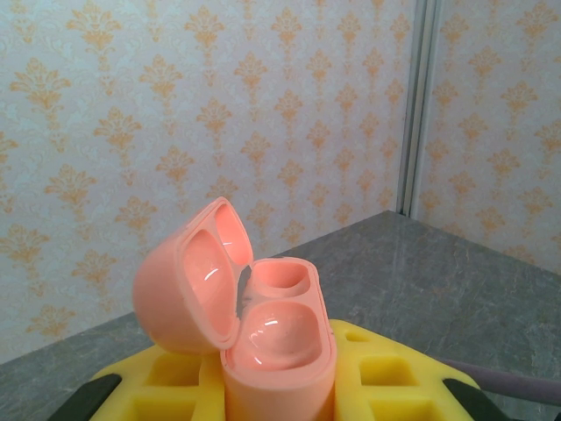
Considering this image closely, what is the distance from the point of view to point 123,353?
1.547 feet

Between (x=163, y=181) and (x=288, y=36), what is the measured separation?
31.0 centimetres

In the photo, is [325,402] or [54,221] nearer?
[325,402]

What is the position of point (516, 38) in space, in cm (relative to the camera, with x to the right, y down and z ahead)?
(42.2, -30.4, 59.9)

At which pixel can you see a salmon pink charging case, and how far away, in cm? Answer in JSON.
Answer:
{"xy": [276, 346], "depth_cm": 7.1}

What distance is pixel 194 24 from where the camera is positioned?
473 mm

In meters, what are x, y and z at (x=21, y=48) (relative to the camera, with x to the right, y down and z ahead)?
(-0.282, -0.180, 0.379)

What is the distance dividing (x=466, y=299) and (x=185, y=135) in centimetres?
50.8

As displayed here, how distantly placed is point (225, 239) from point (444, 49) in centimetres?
78.2

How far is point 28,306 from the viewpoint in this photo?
46.3 cm

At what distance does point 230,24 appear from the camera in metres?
0.50

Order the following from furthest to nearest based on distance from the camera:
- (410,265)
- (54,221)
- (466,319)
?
(410,265), (466,319), (54,221)

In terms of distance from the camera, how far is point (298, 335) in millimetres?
73

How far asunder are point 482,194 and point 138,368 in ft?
2.64

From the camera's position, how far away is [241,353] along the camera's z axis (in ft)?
0.22

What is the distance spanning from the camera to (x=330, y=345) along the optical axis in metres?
0.07

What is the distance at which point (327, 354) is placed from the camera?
0.213 ft

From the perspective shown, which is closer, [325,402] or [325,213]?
[325,402]

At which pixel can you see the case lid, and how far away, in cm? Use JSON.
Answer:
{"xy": [186, 289], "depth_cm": 5.6}
